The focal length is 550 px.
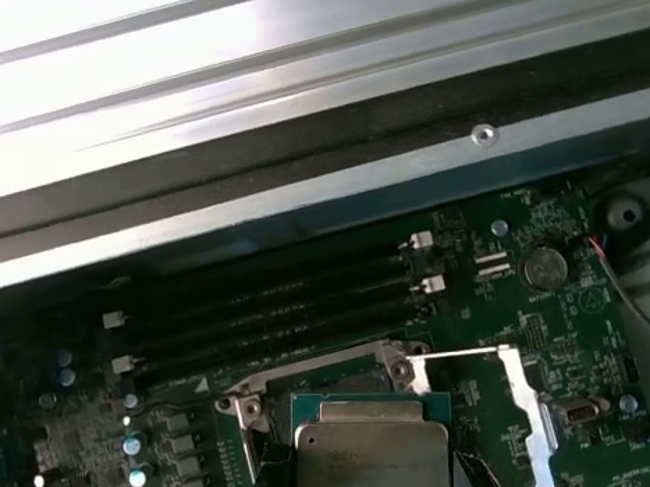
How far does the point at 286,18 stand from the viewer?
0.295m

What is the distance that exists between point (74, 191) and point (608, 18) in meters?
0.288

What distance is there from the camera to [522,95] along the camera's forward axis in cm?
11.4

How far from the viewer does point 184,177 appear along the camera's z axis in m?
0.115

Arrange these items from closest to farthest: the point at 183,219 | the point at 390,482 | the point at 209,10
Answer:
the point at 183,219, the point at 390,482, the point at 209,10

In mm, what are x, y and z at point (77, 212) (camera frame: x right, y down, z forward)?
(-51, -6, 115)

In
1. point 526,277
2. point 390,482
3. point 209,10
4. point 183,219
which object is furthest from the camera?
point 209,10

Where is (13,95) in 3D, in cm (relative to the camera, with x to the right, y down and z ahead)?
(-16.8, -8.0, 30.0)

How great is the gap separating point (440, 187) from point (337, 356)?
93 mm

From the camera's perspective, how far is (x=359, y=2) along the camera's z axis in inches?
11.58

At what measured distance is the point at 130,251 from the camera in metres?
0.116

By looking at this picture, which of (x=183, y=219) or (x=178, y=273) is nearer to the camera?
(x=183, y=219)

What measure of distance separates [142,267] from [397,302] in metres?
0.117

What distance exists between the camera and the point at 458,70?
0.950ft

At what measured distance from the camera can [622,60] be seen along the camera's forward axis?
113 millimetres

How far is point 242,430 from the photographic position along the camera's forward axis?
25.1 cm

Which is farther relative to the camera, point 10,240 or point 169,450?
point 169,450

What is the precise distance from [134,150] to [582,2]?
252 mm

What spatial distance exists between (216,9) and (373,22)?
3.35 inches

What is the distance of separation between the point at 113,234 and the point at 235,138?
0.032 m

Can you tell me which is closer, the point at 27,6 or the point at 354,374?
the point at 354,374

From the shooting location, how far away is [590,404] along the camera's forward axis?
0.238m

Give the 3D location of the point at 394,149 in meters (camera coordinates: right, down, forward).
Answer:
(0.014, -0.019, 0.114)
